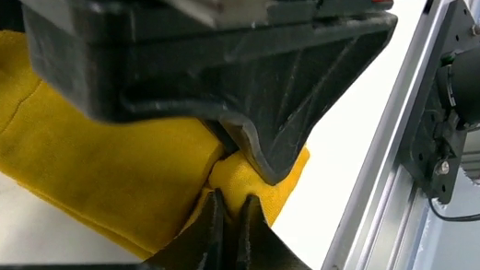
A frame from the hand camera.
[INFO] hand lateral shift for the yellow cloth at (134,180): left by 4.0 centimetres
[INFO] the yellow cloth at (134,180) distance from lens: 14.1 centimetres
